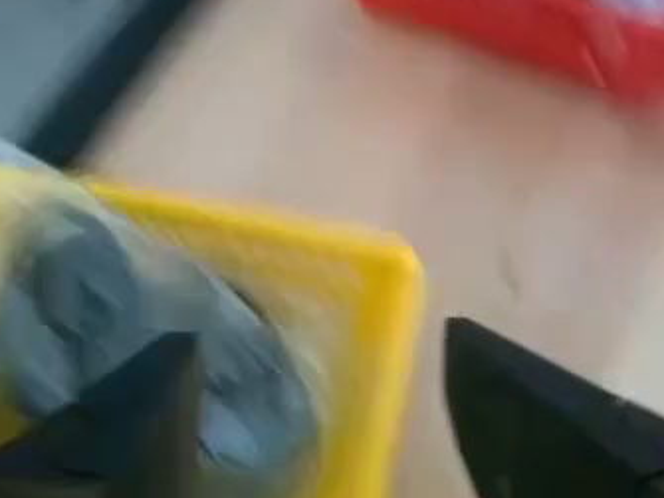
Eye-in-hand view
Which is at less depth: the wrapped dark puck located at 115,332 or pixel 288,50? Tell me briefly. Answer: the wrapped dark puck located at 115,332
Say which is more distant from the camera: pixel 62,308 or pixel 330,177. Tell me briefly. Answer: Pixel 330,177.
How much is the distance from pixel 62,308 to the wrapped dark puck located at 115,332? Answer in centimeters. Tell me briefly. Answer: Looks like 1.8cm.
Please report the distance between the lens and pixel 106,463. Answer in centimeters. Tell me briefly. Answer: Approximately 6.0cm.
Is pixel 181,360 set back farther from the camera than pixel 234,125? Write 1 for yes and 0 for no. Answer: 0
